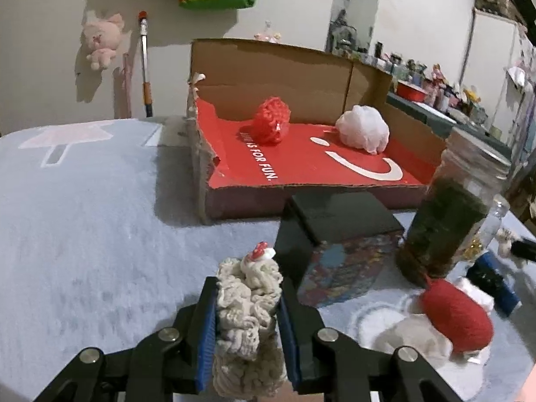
Prompt: Width of the red puff at (271, 120) greater than 10 cm?
Response: no

Prompt: Work out how far the cardboard box is from the camera's viewpoint. Tell me briefly.
Response: The depth of the cardboard box is 38.2 cm.

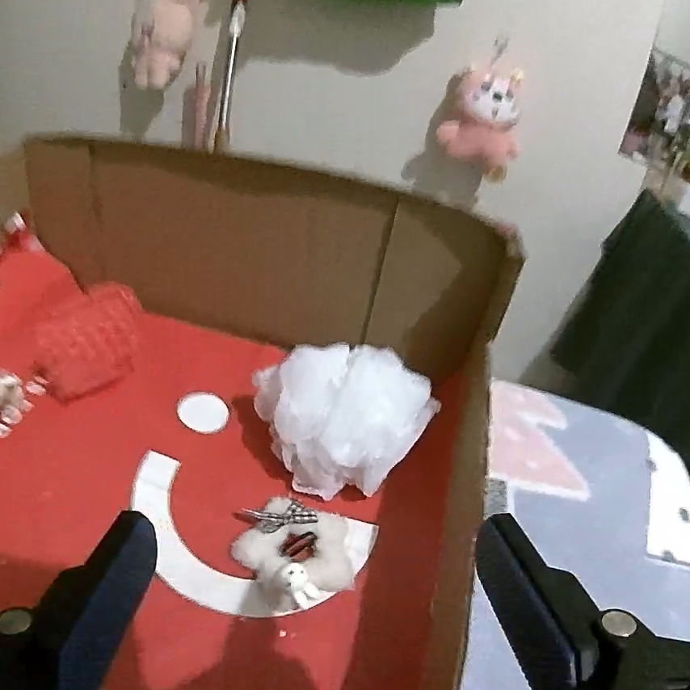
Prompt: Work out how far the shallow cardboard box is from the camera's viewpoint. Tell me briefly.
Response: The depth of the shallow cardboard box is 30.1 cm.

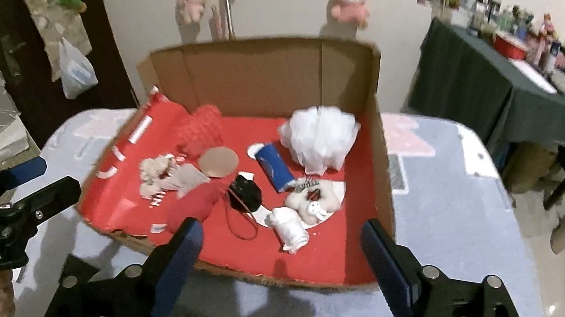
Prompt: Work out how far the white rolled cloth is from the camera's viewpoint. Tell me briefly.
Response: The depth of the white rolled cloth is 23.8 cm.

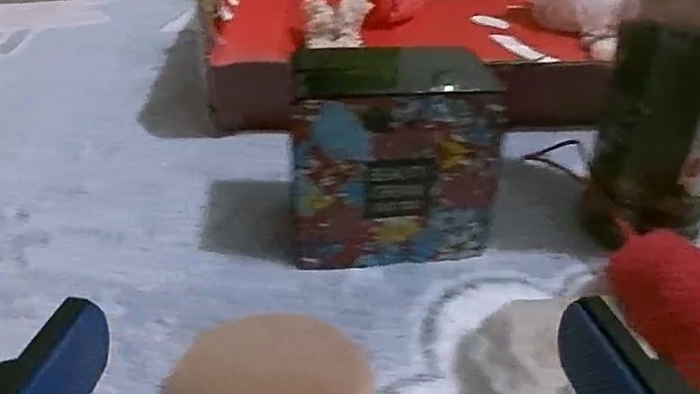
Prompt: Work out how far the crumpled white cloth is from the camera's viewpoint. Tell me briefly.
Response: The depth of the crumpled white cloth is 13.7 cm.

